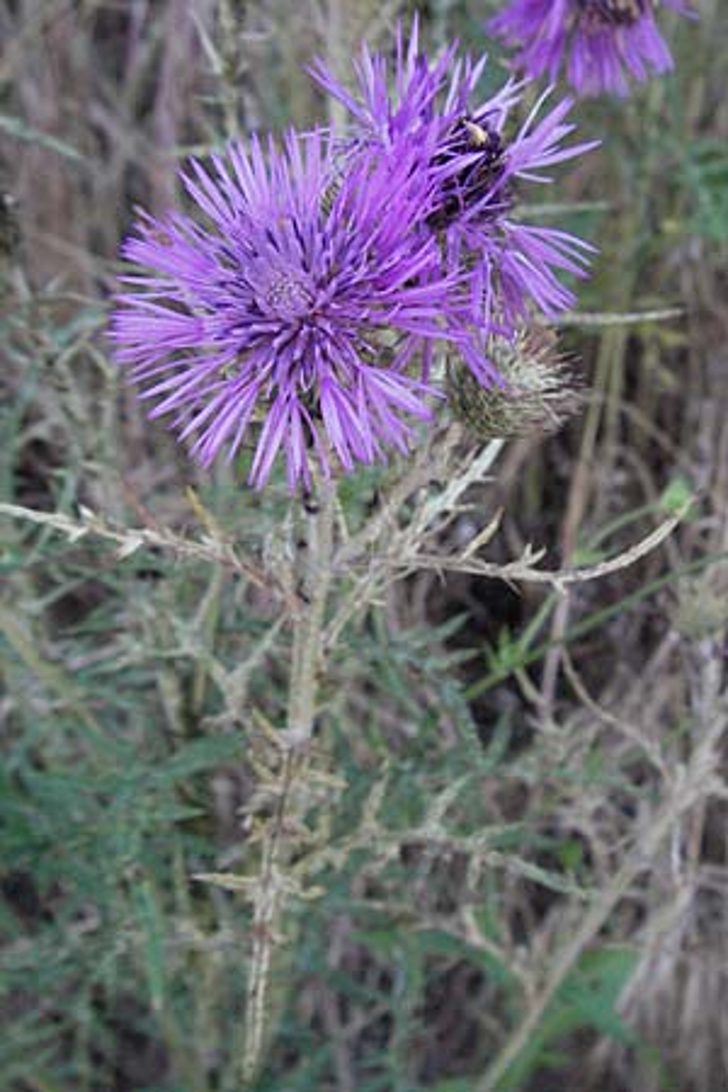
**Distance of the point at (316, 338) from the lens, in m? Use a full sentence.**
The z-distance from the camera to the point at (316, 338) is 0.25m.

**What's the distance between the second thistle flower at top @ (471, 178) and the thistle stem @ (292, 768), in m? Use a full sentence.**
Measured point to point, the second thistle flower at top @ (471, 178) and the thistle stem @ (292, 768) are 0.09m apart.

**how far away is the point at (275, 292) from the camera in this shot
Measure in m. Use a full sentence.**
The depth of the point at (275, 292) is 0.25m.

